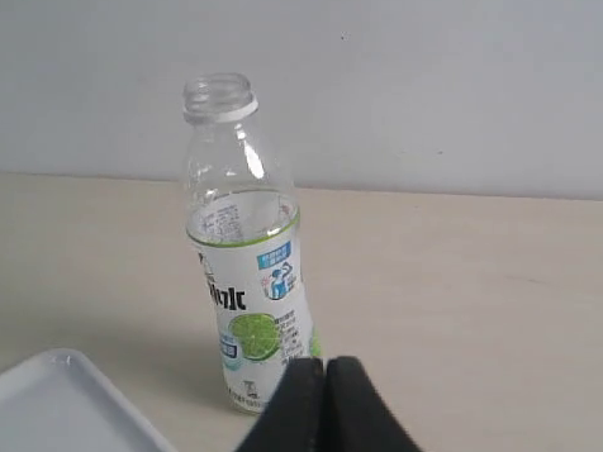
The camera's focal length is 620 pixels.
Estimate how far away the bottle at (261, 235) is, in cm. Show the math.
True span ≈ 6.5 cm
Endpoints: (196, 253), (299, 226)
Apparent span = √((299 − 196)² + (253 − 226)²) = 106 px
Depth = focal length × true span / apparent span = 620 × 6.5 / 106 = 38.0 cm
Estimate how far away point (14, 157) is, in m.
0.839
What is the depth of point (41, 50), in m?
0.728
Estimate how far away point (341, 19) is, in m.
0.601
